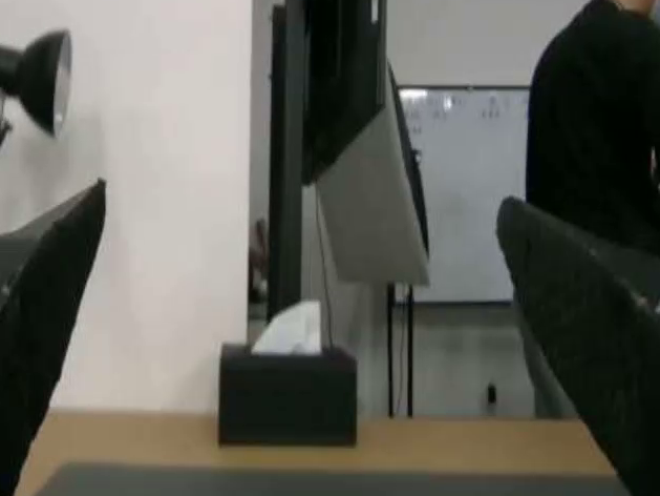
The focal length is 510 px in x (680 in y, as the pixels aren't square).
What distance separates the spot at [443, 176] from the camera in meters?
2.93
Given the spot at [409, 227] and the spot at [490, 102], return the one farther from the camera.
spot at [490, 102]
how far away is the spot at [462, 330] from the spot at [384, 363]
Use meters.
0.49
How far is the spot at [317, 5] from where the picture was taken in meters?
1.12
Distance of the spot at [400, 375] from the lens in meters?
3.03
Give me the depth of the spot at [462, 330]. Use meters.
3.24
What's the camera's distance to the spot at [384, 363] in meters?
3.20
